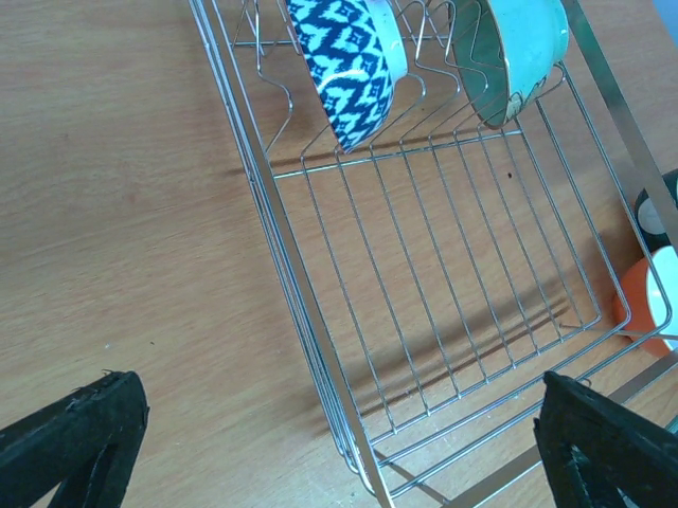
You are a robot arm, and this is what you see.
camera-to-pixel (278, 170) distance (centimeters) = 32.0
estimated depth of pixel (180, 229) (centimeters) = 28.4
nearest pick (pixel (509, 41), pixel (627, 445)) = pixel (627, 445)
